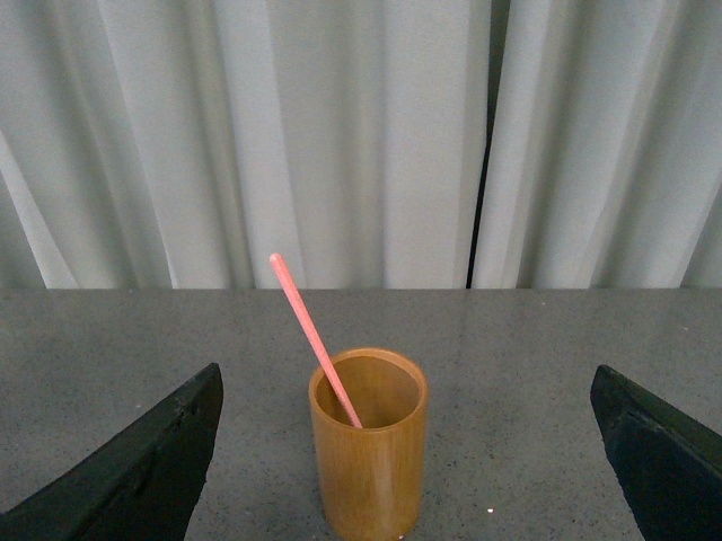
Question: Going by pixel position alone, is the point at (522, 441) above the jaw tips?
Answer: No.

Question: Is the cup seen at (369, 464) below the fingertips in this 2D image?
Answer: Yes.

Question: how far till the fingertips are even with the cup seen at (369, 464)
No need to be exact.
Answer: The cup seen at (369, 464): 11 centimetres.

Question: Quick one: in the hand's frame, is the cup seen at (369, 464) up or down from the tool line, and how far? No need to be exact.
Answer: The gripper should go 18 centimetres down.

